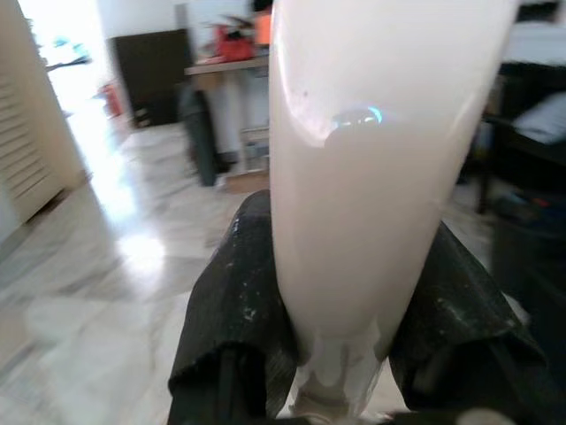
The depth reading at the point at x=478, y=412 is 6.8 centimeters.
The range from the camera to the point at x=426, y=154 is 6.1 centimeters.
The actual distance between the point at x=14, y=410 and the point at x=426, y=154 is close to 127.3 centimeters.
